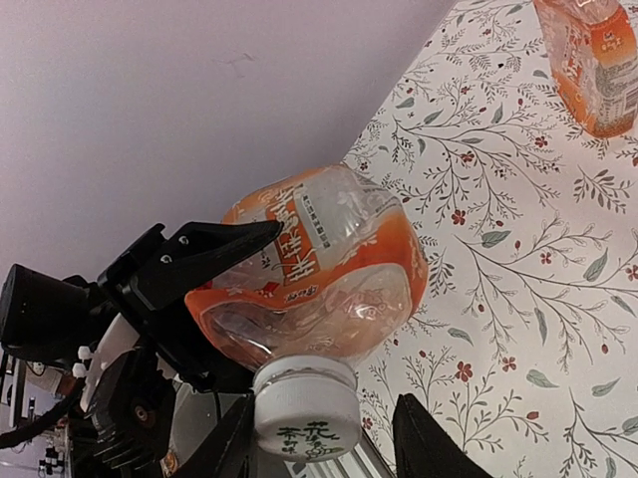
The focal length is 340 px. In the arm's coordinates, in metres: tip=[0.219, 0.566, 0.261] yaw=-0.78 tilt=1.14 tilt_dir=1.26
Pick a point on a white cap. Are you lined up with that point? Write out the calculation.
White cap: pixel (306, 403)
Where the gripper would land, going straight down: (324, 410)
Error right in the image: about 0.011 m, after correcting for the viewing angle (in raw pixels, the point is left of the landing spot)
Error up in the image: about 0.003 m
Image right, in the arm's axes = (cos(yaw), sin(yaw)) = (cos(-0.78), sin(-0.78)) = (0.711, -0.703)
Image up, in the arm's axes = (-sin(yaw), cos(yaw)) = (0.703, 0.711)
Move = error right * image right + error up * image up = 0.011 * (0.711, -0.703) + 0.003 * (0.703, 0.711) = (0.010, -0.006) m
Goal = tip + move = (0.219, 0.566) + (0.010, -0.006) = (0.229, 0.560) m
Length of the move = sqrt(0.010^2 + (-0.006)^2) = 0.012 m
Lined up (within 0.02 m)? 0.012 < 0.02, so yes
